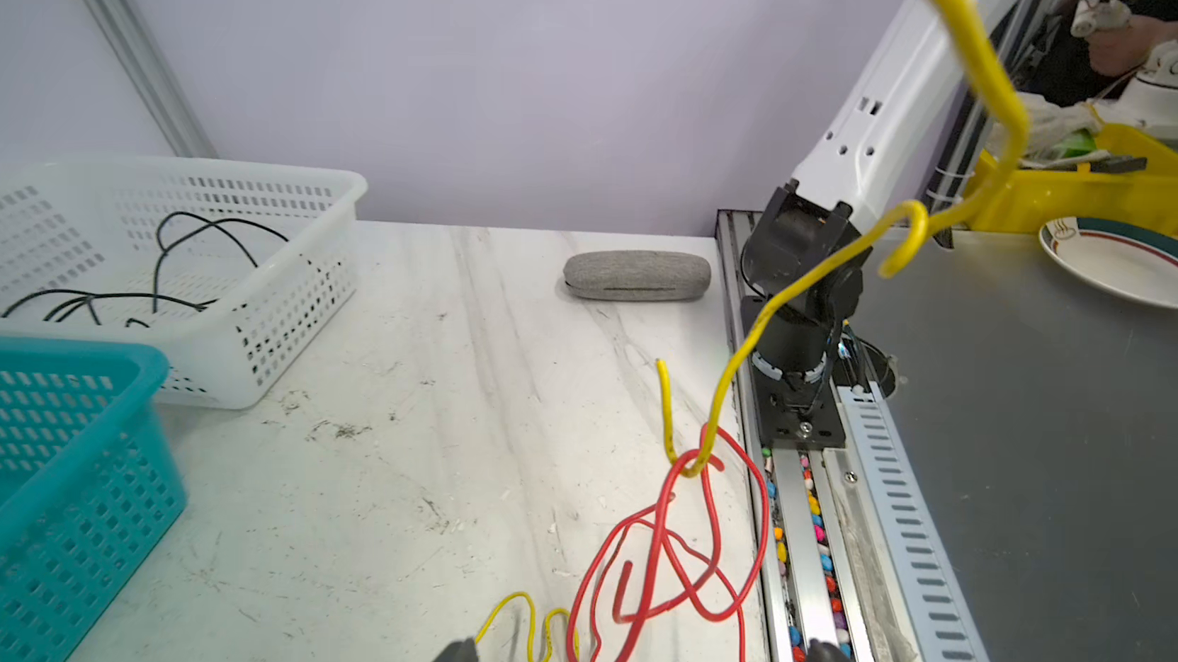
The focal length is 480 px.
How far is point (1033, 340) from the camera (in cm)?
50.7
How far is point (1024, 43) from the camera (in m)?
0.524
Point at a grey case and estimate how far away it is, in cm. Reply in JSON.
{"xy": [608, 275], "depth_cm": 51.7}
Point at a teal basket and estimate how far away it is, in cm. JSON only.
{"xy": [78, 481], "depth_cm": 25.5}
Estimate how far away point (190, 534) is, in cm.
33.0
